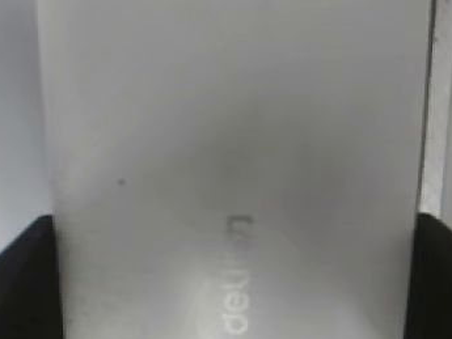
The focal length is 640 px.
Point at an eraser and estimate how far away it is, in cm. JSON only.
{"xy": [231, 94], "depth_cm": 10.0}
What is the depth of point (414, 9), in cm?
9.9
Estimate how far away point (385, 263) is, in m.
0.11
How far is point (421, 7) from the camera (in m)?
0.10
